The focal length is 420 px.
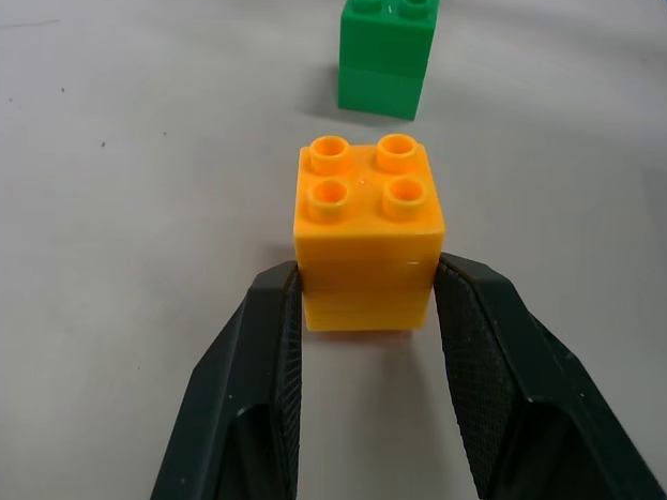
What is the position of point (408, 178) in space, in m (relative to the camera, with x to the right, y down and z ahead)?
(0.016, -0.016, 0.093)

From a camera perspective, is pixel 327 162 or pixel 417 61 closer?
pixel 327 162

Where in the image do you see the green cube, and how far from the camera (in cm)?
(385, 52), 14.3 cm

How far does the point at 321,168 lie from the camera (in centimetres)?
9.8

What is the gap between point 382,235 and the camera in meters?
0.087

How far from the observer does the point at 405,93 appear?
15.5cm

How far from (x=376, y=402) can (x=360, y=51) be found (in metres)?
0.114

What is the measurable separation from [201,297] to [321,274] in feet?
0.132

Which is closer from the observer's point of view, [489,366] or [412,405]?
[489,366]

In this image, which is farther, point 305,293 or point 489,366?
point 305,293

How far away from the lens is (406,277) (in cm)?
9.7

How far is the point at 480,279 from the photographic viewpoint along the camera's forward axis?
0.080 meters

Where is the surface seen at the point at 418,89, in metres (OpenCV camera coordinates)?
(0.030, -0.058, 0.152)

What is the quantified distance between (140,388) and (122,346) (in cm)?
1.3

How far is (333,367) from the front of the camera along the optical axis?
0.339 feet

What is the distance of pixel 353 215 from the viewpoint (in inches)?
3.54

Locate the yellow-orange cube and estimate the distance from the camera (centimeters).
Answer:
[367,224], 8.8 centimeters

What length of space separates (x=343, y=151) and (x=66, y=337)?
0.089m

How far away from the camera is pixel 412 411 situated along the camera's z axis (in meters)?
0.099
